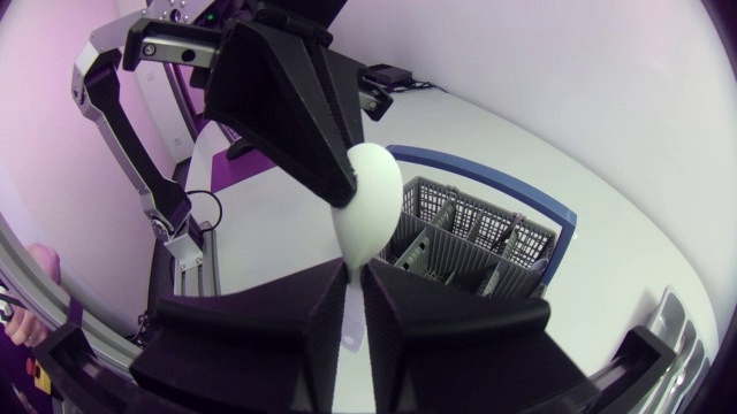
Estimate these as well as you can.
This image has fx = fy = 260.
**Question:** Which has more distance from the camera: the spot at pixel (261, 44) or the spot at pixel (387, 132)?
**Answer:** The spot at pixel (387, 132)

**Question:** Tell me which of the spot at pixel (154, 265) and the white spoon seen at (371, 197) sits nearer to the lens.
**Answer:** The white spoon seen at (371, 197)

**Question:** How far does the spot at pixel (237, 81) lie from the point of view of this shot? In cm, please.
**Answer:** Approximately 9.8 cm

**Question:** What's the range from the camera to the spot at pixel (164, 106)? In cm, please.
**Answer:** Approximately 204.1 cm

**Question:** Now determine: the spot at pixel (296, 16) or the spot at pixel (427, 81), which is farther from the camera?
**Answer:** The spot at pixel (427, 81)

